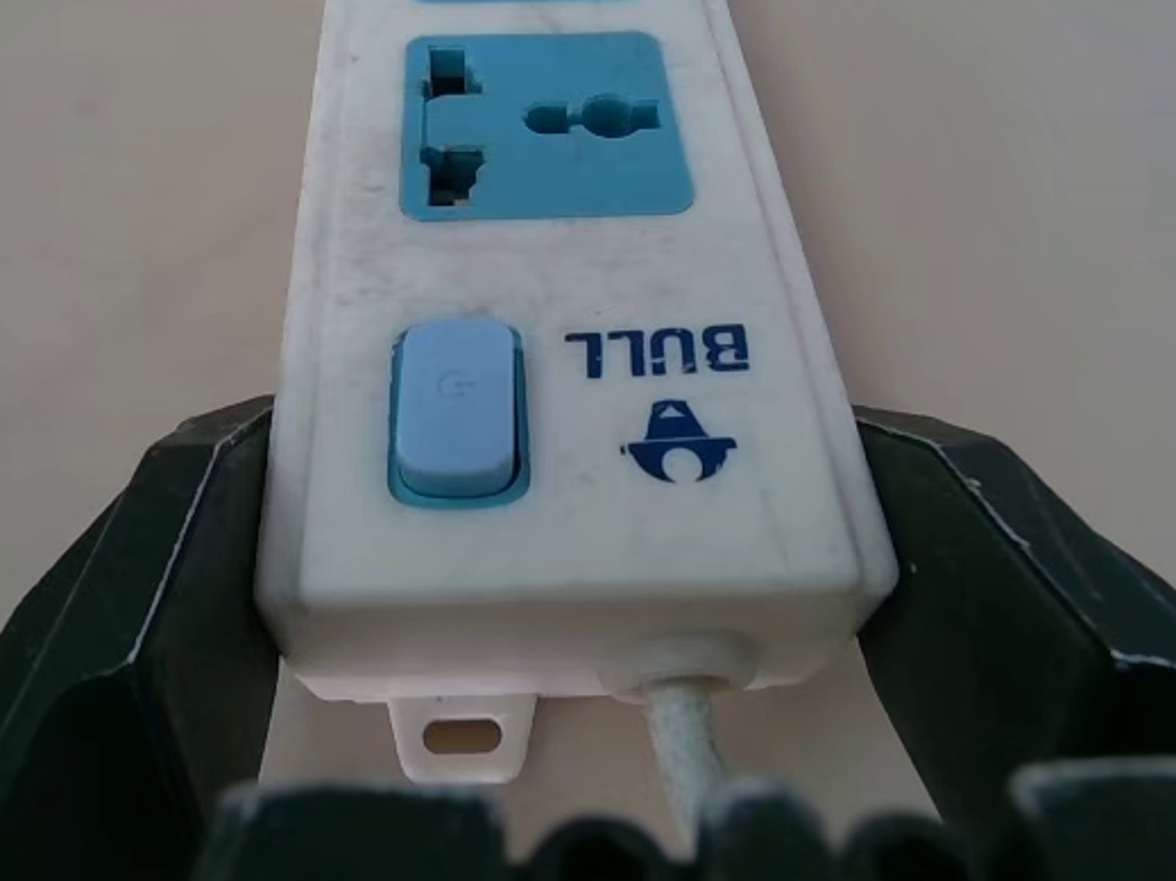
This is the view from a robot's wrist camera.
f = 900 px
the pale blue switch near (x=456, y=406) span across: 1.2 cm
